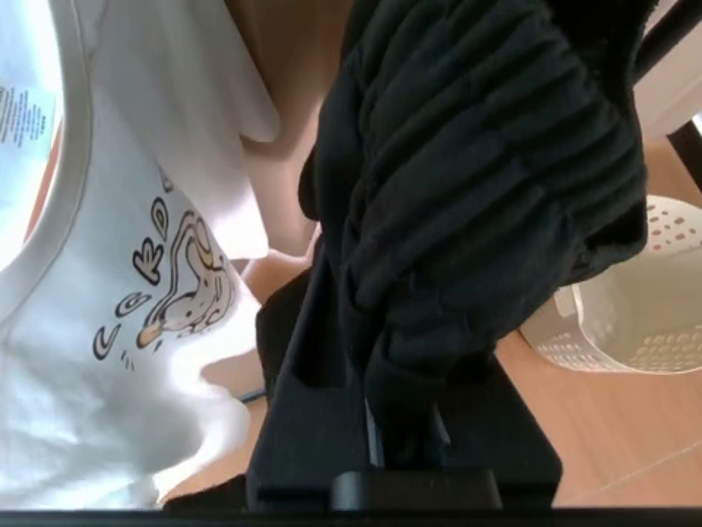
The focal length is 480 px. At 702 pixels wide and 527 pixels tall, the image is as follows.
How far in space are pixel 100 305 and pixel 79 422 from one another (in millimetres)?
73

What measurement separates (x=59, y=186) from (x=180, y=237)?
0.171 meters

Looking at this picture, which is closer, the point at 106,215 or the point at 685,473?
the point at 106,215

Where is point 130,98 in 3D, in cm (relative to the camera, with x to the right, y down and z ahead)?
(-14.6, -11.0, 31.3)

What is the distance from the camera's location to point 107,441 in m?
0.302

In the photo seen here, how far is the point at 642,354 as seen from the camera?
110.6 cm

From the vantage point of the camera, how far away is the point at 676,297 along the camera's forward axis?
43.60 inches

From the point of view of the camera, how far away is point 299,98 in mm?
561

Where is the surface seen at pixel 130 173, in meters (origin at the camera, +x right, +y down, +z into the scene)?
(-0.146, -0.060, 0.313)

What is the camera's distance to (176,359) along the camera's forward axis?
1.765ft

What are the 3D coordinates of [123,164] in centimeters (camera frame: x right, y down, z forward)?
(-14.7, -6.4, 30.4)

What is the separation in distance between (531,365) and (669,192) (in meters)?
0.721

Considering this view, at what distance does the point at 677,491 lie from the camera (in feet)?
3.716

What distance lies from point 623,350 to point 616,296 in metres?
0.150

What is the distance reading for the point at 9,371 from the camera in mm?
213

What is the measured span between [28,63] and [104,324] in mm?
182

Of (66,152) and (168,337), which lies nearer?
(66,152)

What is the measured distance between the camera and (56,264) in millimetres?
240

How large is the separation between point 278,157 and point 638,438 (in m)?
1.110

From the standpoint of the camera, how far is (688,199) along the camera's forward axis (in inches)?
55.54

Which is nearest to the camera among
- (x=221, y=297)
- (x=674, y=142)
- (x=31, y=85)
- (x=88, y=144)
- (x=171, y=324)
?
(x=31, y=85)

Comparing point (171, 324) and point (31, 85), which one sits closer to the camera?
point (31, 85)

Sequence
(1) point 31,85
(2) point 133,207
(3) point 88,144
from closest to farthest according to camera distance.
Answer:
1. (1) point 31,85
2. (3) point 88,144
3. (2) point 133,207
